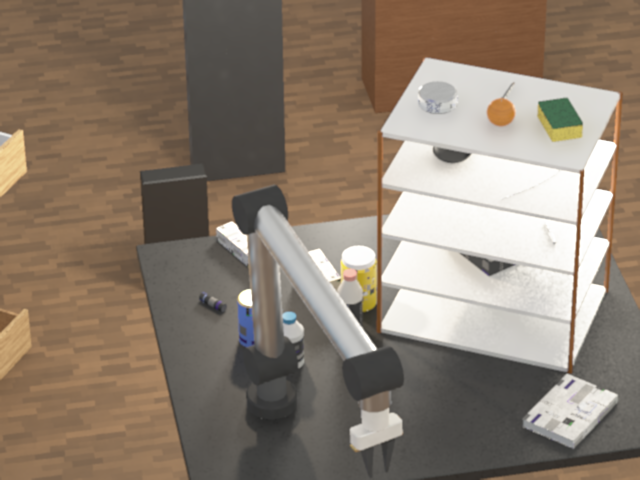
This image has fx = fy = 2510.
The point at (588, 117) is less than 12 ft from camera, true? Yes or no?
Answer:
no
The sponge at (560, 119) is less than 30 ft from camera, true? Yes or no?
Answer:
yes
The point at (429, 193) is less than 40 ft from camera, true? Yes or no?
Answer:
yes
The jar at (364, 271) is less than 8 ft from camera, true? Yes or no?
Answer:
no
